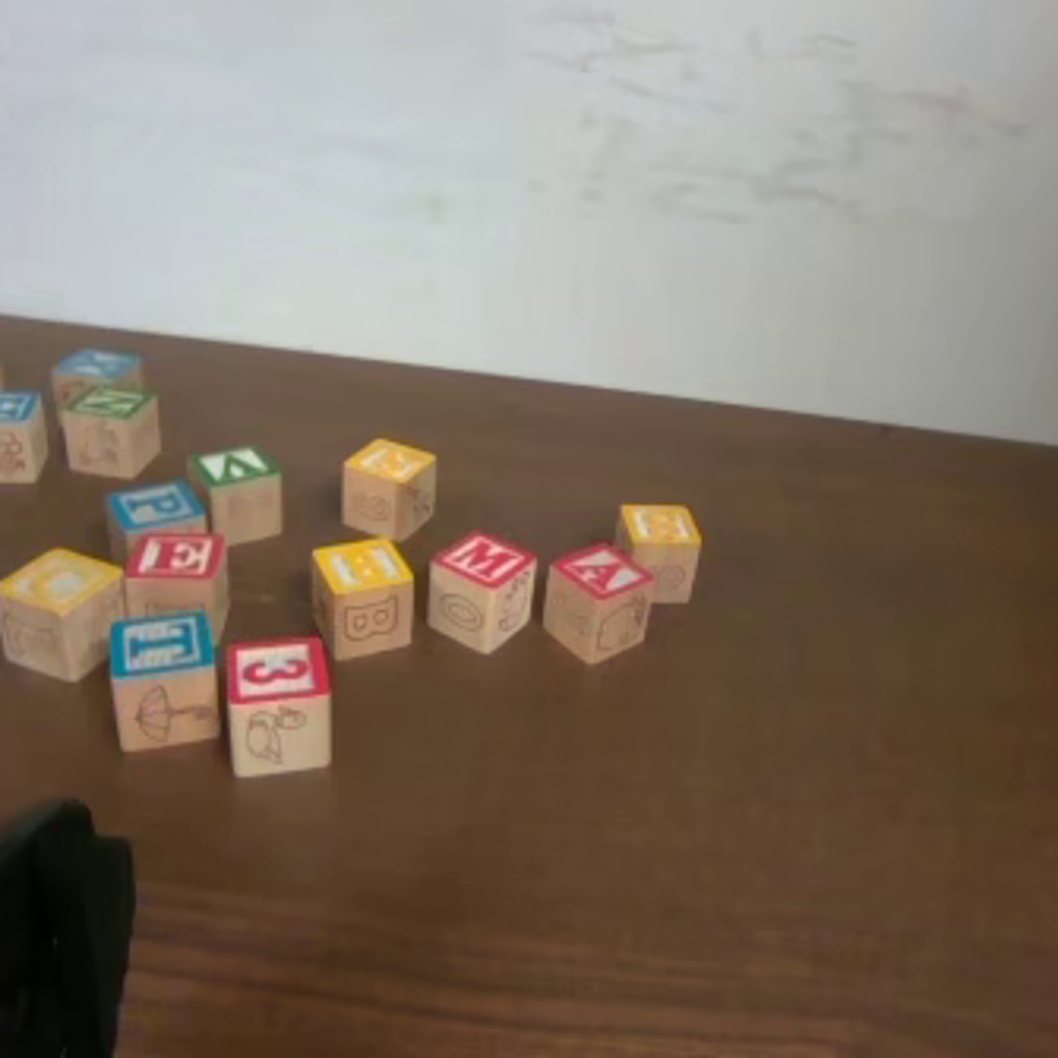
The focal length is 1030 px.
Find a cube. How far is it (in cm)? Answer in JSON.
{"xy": [282, 696], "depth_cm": 31.6}
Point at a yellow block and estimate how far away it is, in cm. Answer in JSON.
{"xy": [358, 566], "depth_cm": 38.2}
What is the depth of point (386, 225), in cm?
58.4
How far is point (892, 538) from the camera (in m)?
0.521
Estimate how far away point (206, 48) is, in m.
0.537
